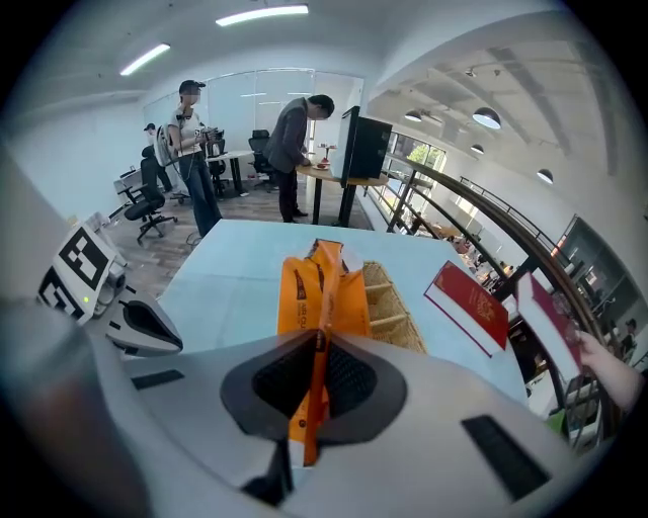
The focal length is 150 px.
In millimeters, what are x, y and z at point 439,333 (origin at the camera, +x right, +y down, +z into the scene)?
(276, 183, 288)

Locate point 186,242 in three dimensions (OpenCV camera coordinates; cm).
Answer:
(-169.0, -17.1, 152.4)

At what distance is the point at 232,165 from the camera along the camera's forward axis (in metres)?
2.339

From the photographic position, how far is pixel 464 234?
0.717 m

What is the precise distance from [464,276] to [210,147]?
330.1 cm

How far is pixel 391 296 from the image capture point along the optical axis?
26.8 cm

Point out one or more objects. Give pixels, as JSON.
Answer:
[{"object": "orange tissue pack", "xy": [321, 292]}]

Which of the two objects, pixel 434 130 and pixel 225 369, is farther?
pixel 434 130

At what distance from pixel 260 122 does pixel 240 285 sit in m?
3.560

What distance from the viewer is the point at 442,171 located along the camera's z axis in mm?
4057

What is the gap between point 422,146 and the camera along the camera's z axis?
3.802 meters

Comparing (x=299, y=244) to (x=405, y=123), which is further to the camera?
(x=405, y=123)

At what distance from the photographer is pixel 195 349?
0.708ft

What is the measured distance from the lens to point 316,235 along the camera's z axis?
51.4cm

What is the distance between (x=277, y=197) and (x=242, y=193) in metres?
0.734

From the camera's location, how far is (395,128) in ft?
11.605

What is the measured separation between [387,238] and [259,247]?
445 millimetres

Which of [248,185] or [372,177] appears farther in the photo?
[248,185]
